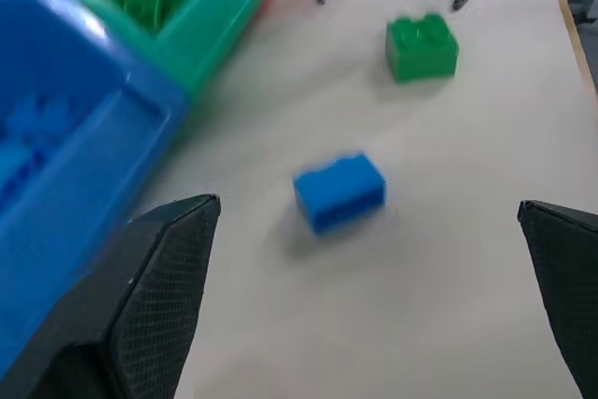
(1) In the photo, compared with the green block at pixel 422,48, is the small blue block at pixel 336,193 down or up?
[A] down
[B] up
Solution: [A] down
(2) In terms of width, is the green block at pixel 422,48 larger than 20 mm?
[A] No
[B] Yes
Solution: [B] Yes
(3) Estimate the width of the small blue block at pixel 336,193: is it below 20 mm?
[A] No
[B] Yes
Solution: [A] No
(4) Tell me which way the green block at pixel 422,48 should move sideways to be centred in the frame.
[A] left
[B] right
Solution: [A] left
